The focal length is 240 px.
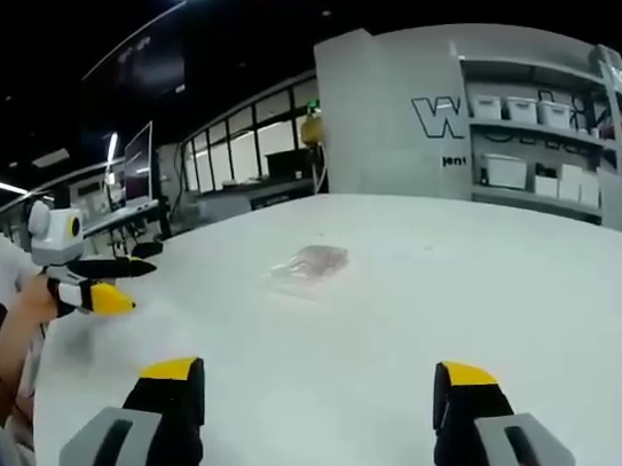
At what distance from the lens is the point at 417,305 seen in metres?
0.243

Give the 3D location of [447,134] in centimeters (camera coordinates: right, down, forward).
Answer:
(119.2, -89.2, 175.5)

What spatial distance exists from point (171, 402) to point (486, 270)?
0.385m

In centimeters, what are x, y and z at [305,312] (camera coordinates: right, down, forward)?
(-0.6, 8.8, 25.9)

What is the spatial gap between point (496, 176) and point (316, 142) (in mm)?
1926

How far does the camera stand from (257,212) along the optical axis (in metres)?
0.935

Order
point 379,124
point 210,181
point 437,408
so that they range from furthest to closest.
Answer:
point 210,181 > point 379,124 > point 437,408

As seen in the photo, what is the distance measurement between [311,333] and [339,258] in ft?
0.623

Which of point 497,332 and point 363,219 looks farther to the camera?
point 363,219

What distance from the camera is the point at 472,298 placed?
0.233m

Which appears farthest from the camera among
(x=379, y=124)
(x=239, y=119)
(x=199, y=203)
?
(x=239, y=119)

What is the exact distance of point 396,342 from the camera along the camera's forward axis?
19.3cm

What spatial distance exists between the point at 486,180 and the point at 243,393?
6.845 feet

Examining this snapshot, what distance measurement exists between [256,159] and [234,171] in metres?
0.737

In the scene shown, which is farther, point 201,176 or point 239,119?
point 201,176

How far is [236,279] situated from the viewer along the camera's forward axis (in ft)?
1.172

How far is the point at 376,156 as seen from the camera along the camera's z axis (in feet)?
7.429

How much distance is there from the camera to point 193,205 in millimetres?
2791

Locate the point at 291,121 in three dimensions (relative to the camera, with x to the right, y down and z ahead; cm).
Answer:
(-32.1, -185.7, 370.3)

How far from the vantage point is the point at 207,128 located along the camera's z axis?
16.042 feet

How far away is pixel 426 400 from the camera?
126 millimetres

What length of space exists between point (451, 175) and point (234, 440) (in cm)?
223.8

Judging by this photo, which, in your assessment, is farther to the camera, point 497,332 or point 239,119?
point 239,119
